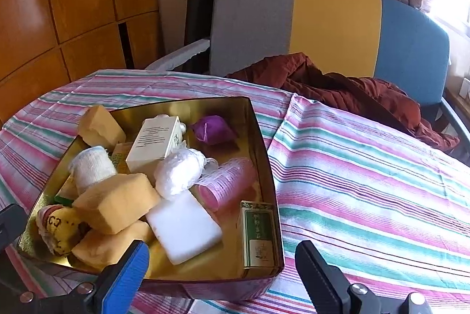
1. Find the real distance, not the image one, between the white foam block located at column 185, row 229 and the purple pouch located at column 214, row 130. Tell me briefly.
Close to 162 mm.
2. Does the width of the purple pouch located at column 214, row 130 exceed 26 mm? Yes or no?
Yes.
3. Which is further off, the striped tablecloth located at column 391, row 181 or the white plastic-wrapped ball located at column 178, row 172? Answer in a sentence.
The striped tablecloth is deeper.
4. How broad is the white plastic-wrapped ball located at column 178, row 172? Tell me briefly.
Roughly 41 mm.
5. Check which of the green-labelled box located at column 260, row 236 and the pink hair roller located at column 227, row 183 is farther from the camera. Tell me briefly.
Farther: the pink hair roller
6. Depth check: which is nearer the camera, the white foam block located at column 185, row 229 or the purple pouch located at column 214, row 130? Answer in a sentence.
The white foam block is in front.
